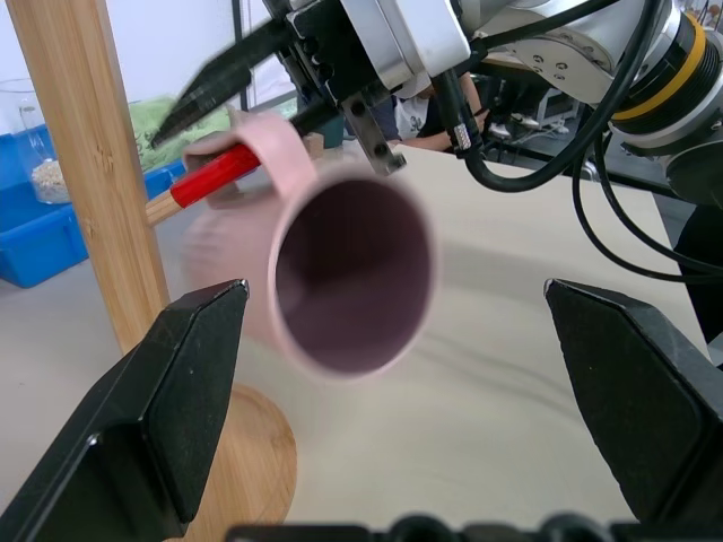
Measured in 3D, the distance from the spot at 662,330 to the red-tipped peg at 214,176 is 0.15 metres.
Looking at the red-tipped peg at 214,176 and the spot at 685,449, the camera sits closer to the spot at 685,449.
Checking the spot at 368,92 against the spot at 185,408, the farther from the camera turns out to be the spot at 368,92.
The z-distance from the camera to the spot at 662,330 is 0.07 metres.
Looking through the camera, the spot at 292,519 is about 0.25 metres away.
The spot at 241,132 is at a depth of 0.16 metres.
